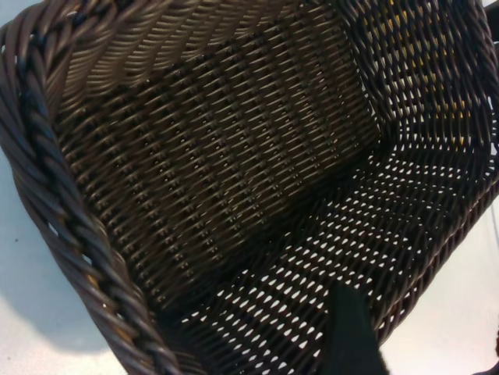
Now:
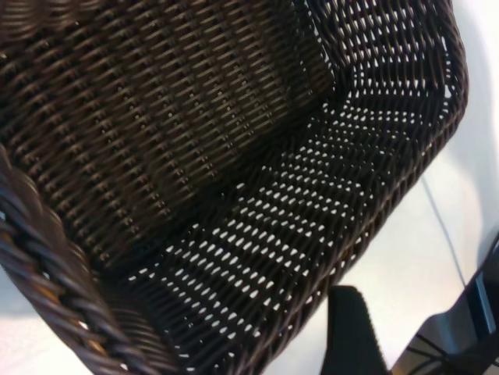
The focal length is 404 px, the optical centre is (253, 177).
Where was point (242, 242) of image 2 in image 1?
[291, 291]
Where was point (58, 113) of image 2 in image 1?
[128, 163]
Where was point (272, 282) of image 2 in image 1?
[321, 333]
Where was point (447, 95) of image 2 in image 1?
[493, 153]
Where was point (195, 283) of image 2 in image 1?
[245, 329]
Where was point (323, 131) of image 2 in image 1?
[368, 183]
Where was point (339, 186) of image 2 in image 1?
[386, 239]
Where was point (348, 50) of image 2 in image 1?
[394, 105]
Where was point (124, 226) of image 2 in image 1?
[180, 269]
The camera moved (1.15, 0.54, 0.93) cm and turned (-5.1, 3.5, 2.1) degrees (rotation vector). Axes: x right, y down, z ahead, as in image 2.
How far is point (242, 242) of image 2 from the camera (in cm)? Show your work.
Same point in image 1: (291, 291)
Lens distortion: small
With the camera's turn undone = (291, 291) rotated by (5.1, -3.5, -2.1) degrees = (269, 252)
Disparity in x = 269 - 242 = 27 px
Pixels from centre = 269 - 253 = 16 px
Depth = (focal length * move right - pixels from centre * move ahead) / disparity = (404 * 1.15 - 16 * 0.93) / 27 = (464.6 - 14.88) / 27 = 449.72 / 27 = 16.7 cm
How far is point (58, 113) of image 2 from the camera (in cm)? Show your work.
Same point in image 1: (128, 163)
Lens distortion: small
With the camera's turn undone = (128, 163) rotated by (5.1, -3.5, -2.1) degrees = (98, 131)
Disparity in x = 98 - 58 = 40 px
Pixels from centre = 98 - 253 = -155 px
Depth = (focal length * move right - pixels from centre * move ahead) / disparity = (404 * 1.15 - (-155) * 0.93) / 40 = (464.6 - (-144.15)) / 40 = 608.75 / 40 = 15.2 cm
